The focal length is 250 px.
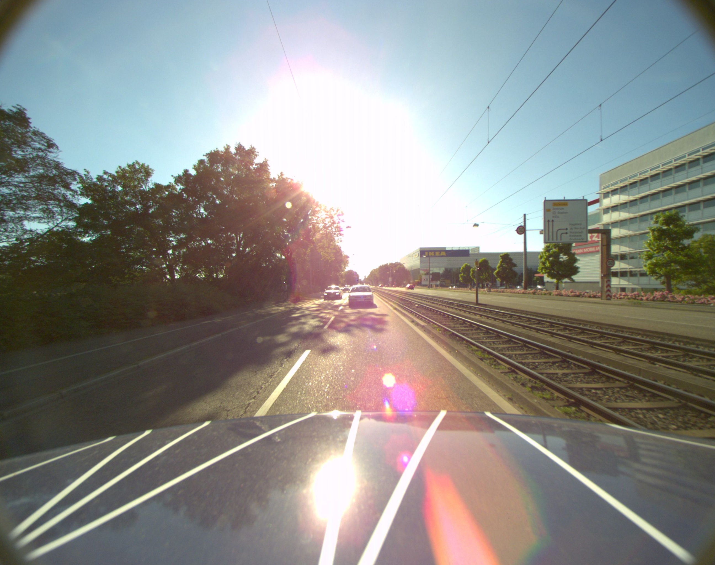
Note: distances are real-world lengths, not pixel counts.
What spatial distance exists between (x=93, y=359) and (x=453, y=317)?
12652 mm

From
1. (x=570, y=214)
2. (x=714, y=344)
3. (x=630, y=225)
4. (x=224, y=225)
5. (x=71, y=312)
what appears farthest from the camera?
(x=630, y=225)

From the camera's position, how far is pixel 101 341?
7.74 meters

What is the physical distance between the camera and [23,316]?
6203 millimetres

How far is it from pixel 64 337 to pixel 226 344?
13.6 feet

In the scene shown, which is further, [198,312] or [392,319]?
[198,312]

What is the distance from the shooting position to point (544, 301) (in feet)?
74.5

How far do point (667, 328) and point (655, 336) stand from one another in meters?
3.03

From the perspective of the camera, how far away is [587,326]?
30.9 feet

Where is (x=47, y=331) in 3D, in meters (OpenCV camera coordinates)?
(-8.46, 1.24, 6.81)

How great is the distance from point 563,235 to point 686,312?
28.2ft

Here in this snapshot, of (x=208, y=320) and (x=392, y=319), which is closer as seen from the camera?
(x=392, y=319)

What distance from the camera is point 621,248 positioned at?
2010 inches

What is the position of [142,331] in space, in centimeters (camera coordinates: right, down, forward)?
(-819, 175, 951)

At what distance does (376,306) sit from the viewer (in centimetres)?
1719

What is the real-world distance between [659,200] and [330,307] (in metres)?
63.2

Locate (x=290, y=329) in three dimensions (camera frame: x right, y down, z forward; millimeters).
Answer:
(-2565, 1651, 9430)

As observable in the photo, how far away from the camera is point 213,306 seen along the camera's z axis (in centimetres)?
1411

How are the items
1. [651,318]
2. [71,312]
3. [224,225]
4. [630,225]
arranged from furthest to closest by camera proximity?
[630,225], [224,225], [651,318], [71,312]

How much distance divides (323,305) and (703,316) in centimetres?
2067

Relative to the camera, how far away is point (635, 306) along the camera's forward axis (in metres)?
16.9

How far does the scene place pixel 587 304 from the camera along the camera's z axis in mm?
18458

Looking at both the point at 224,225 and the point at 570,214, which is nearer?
the point at 224,225
